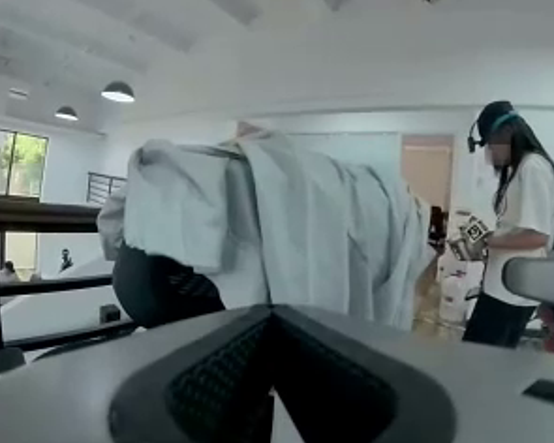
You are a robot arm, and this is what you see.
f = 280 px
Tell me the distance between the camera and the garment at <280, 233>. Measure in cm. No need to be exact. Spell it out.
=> eighteen centimetres
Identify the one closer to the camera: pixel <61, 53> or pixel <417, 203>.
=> pixel <417, 203>
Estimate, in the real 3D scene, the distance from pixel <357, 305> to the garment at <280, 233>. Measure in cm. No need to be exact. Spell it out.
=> nine centimetres
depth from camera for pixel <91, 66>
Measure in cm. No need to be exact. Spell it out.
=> four hundred fifty-six centimetres
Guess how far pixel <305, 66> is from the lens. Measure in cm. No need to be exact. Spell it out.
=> three hundred twenty-eight centimetres
